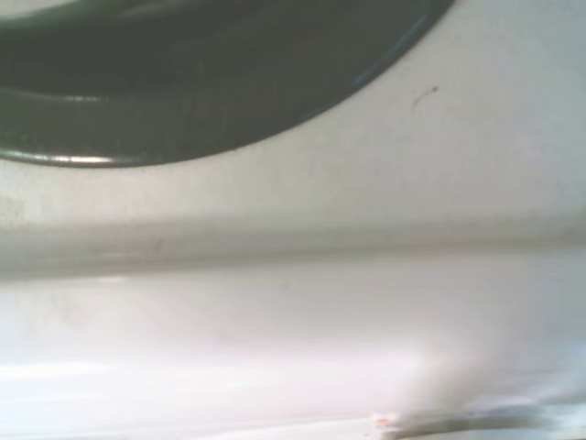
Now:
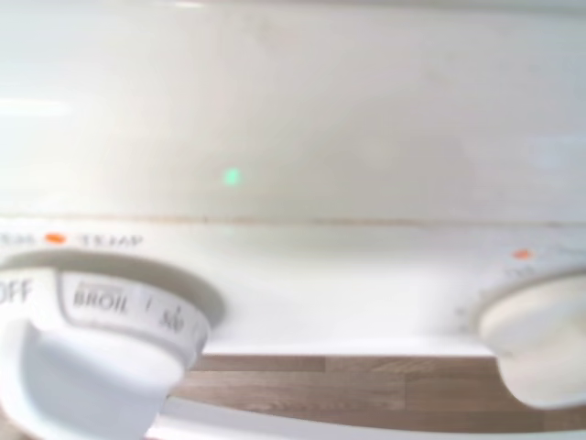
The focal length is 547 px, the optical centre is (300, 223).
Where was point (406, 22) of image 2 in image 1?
[198, 290]
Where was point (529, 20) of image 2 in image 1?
[315, 274]
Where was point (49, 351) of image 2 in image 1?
out of view
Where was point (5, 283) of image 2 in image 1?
out of view
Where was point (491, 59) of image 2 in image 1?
[278, 316]
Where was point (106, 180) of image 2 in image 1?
out of view
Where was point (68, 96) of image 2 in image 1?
out of view
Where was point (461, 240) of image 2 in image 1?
[315, 420]
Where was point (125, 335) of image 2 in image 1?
out of view
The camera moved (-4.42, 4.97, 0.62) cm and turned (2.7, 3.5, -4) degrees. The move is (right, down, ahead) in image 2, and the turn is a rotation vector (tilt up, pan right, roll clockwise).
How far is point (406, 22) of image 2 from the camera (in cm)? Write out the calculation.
Same point in image 1: (198, 290)
Lens distortion: small
With the camera's turn undone = (198, 290) rotated by (-2.7, -3.5, 4) degrees = (157, 309)
Shift in y = 309 - 22 = 287 px
Pixels from centre = 309 - 223 = 86 px
Depth = (focal length · move down - pixels from centre · move ahead) / shift = (547 · 4.97 - 86 · 0.62) / 287 = (2718.59 - 53.32) / 287 = 2665.27 / 287 = 9.3 cm
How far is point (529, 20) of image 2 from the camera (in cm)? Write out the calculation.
Same point in image 1: (315, 274)
Lens distortion: small
With the camera's turn undone = (315, 274) rotated by (-2.7, -3.5, 4) degrees = (277, 300)
Shift in y = 300 - 20 = 280 px
Pixels from centre = 300 - 223 = 77 px
Depth = (focal length · move down - pixels from centre · move ahead) / shift = (547 · 4.97 - 77 · 0.62) / 280 = (2718.59 - 47.74) / 280 = 2670.85 / 280 = 9.5 cm
